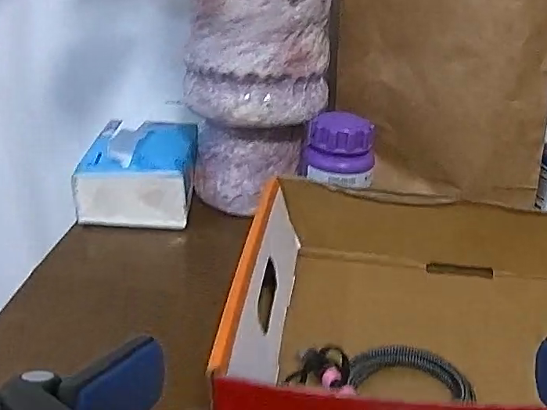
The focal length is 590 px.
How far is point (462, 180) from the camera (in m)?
0.537
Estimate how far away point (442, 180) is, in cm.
54.3
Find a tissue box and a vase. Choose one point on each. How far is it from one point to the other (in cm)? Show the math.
Tissue box: at (134, 178), depth ~ 47.6 cm
Vase: at (257, 54), depth ~ 45.5 cm
Gap across the image ~ 14.7 cm
Depth gap = 47.6 - 45.5 = 2.1 cm
Straight-line distance = sqrt(gap across the image**2 + depth gap**2) = sqrt(14.7**2 + 2.1**2) = 14.8 cm
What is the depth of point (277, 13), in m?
0.446
